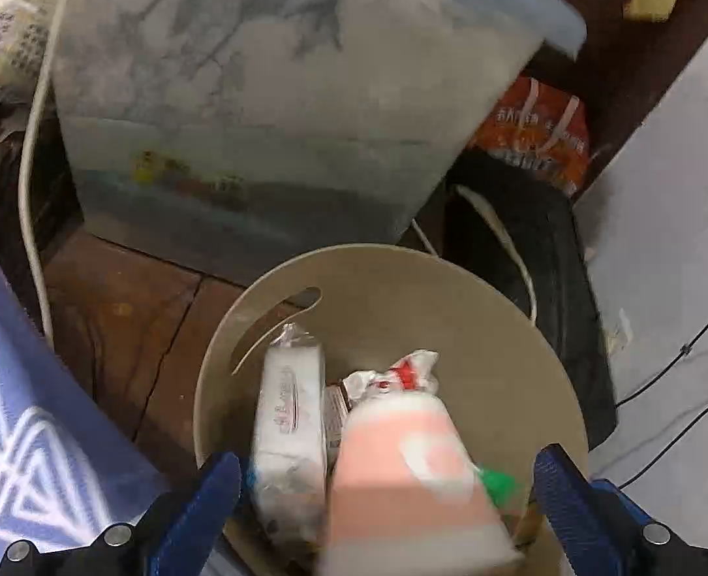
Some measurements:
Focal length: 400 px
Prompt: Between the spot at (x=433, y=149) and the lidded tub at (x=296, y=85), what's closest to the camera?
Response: the lidded tub at (x=296, y=85)

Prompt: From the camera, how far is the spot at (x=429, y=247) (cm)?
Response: about 58.7 centimetres

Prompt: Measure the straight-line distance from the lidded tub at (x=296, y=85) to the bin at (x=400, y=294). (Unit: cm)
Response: about 16.4 centimetres

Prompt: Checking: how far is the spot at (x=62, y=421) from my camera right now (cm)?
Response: about 11.7 centimetres

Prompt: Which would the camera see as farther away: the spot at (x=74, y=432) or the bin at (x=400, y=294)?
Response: the bin at (x=400, y=294)

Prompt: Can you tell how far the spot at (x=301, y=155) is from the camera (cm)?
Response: about 30.4 centimetres

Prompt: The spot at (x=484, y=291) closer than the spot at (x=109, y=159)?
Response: yes

